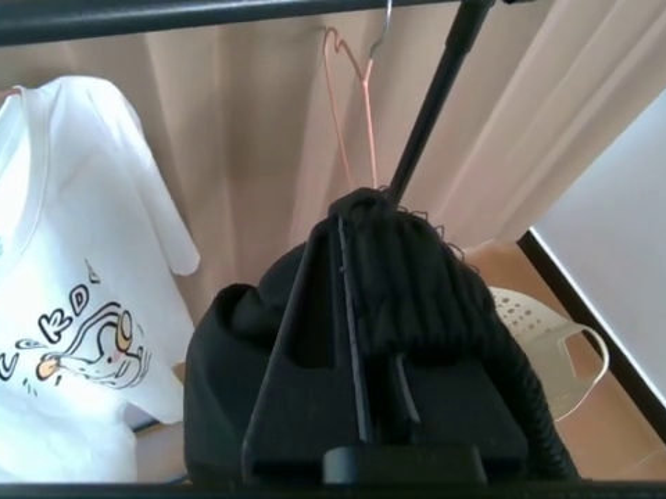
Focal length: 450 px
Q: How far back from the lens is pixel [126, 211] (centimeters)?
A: It's roughly 52.5 cm from the lens.
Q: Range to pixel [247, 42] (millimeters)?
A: It's 558 mm away.
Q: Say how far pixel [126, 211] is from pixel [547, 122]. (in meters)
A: That's roughly 0.931 m.
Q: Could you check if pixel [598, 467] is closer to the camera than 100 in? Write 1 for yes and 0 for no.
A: 1
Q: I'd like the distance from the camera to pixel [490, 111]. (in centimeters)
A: Somewhere near 91.3 cm.
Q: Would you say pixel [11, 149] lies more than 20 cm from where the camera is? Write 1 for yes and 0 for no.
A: 1
